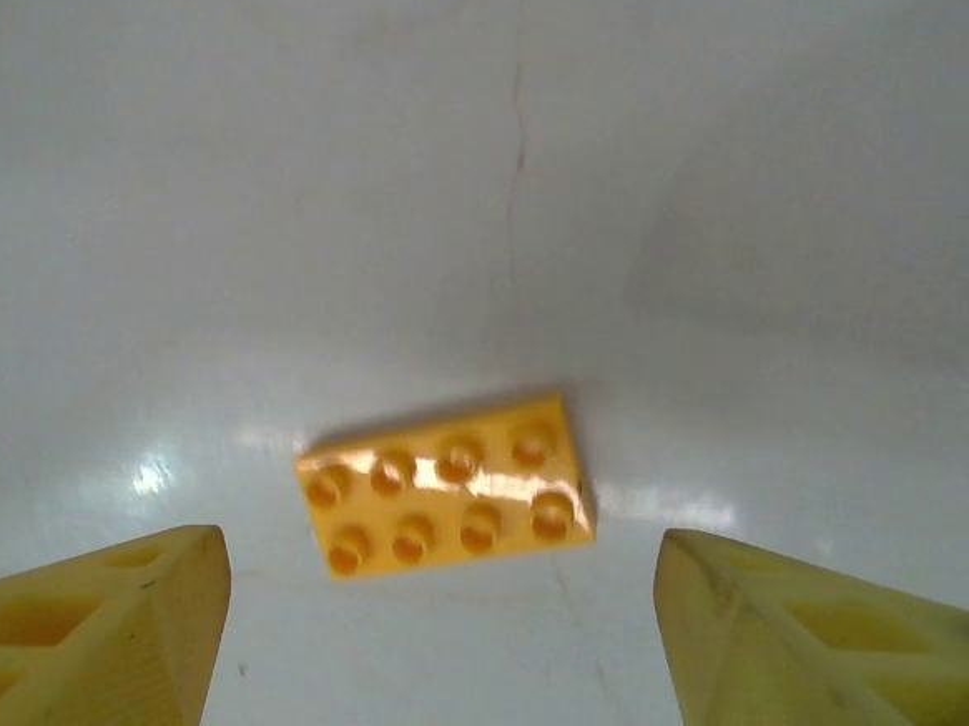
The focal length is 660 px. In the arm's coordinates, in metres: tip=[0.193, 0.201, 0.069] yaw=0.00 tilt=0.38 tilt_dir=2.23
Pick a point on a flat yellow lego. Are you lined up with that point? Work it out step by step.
Flat yellow lego: at (446, 485)
Where the gripper would land: (494, 452)
Offset right in the picture ≈ -0.010 m
Offset up in the picture ≈ -0.009 m
Picture right, in the arm's axes = (cos(yaw), sin(yaw)) = (cos(0.00), sin(0.00)) = (1.000, 0.000)
Picture up, in the arm's axes = (-sin(yaw), cos(yaw)) = (0.000, 1.000)
Move = offset right * picture right + offset up * picture up = -0.010 * (1.000, 0.000) + (-0.009) * (0.000, 1.000) = (-0.010, -0.009) m
Target = tip + move = (0.193, 0.201) + (-0.010, -0.009) = (0.183, 0.192) m
Distance to move = sqrt((-0.010)^2 + (-0.009)^2) = 0.013 m
Lined up (within 0.02 m)? 0.013 < 0.02, so yes
